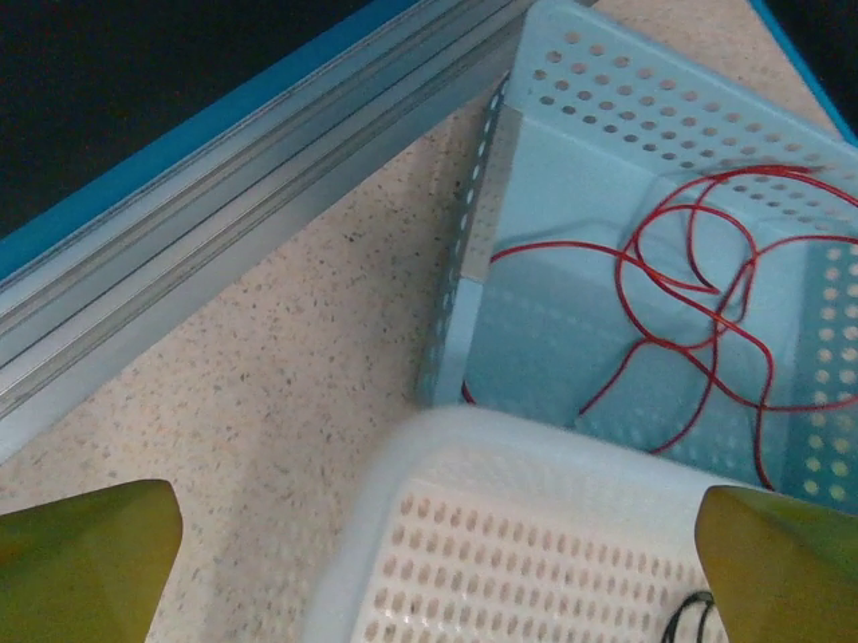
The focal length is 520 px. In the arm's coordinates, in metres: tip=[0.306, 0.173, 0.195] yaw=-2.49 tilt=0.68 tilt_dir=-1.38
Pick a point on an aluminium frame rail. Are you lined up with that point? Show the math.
Aluminium frame rail: at (241, 201)
Going straight down, the gripper lands at: (316, 432)
Gap right in the image ≈ -0.041 m
Gap up in the image ≈ 0.118 m
Image right, in the arm's axes = (cos(yaw), sin(yaw)) = (cos(-2.49), sin(-2.49)) = (-0.795, -0.606)
Image up, in the arm's axes = (-sin(yaw), cos(yaw)) = (0.606, -0.795)
Move = gap right · image right + gap up · image up = -0.041 · (-0.795, -0.606) + 0.118 · (0.606, -0.795) = (0.104, -0.069) m
Goal = tip + move = (0.306, 0.173) + (0.104, -0.069) = (0.410, 0.104) m
Length of the move = √(0.104² + (-0.069)²) = 0.125 m
Lined up (within 0.02 m)? 0.125 ≥ 0.02, so no
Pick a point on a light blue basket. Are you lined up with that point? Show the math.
Light blue basket: at (590, 94)
Going straight down, the gripper lands at: (316, 432)
Gap right in the image ≈ 0.139 m
Gap up in the image ≈ 0.183 m
Image right, in the arm's axes = (cos(yaw), sin(yaw)) = (cos(-2.49), sin(-2.49)) = (-0.795, -0.606)
Image up, in the arm's axes = (-sin(yaw), cos(yaw)) = (0.606, -0.795)
Move = gap right · image right + gap up · image up = 0.139 · (-0.795, -0.606) + 0.183 · (0.606, -0.795) = (0.000, -0.230) m
Goal = tip + move = (0.306, 0.173) + (0.000, -0.230) = (0.306, -0.057) m
Length of the move = √(0.000² + (-0.230)²) = 0.230 m
Lined up (within 0.02 m)? 0.230 ≥ 0.02, so no
